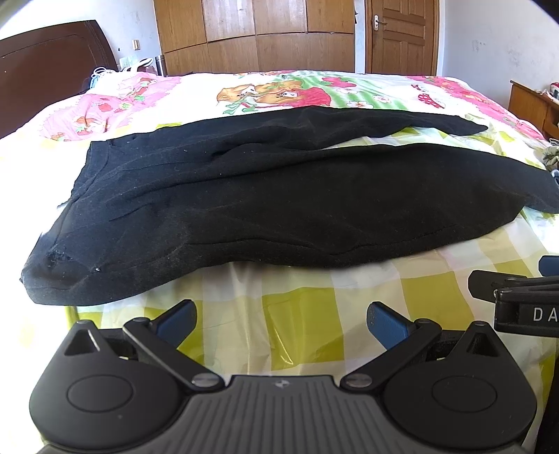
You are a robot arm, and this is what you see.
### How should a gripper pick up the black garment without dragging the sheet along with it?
Pinch a raised fold of the black fabric only, then lift it slowly straight up.

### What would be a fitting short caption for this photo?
Black garment laid across a colourful bed

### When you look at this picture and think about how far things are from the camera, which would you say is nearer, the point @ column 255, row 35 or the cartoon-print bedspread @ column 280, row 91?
The cartoon-print bedspread

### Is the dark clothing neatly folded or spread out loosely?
It is spread out loosely, with some creases.

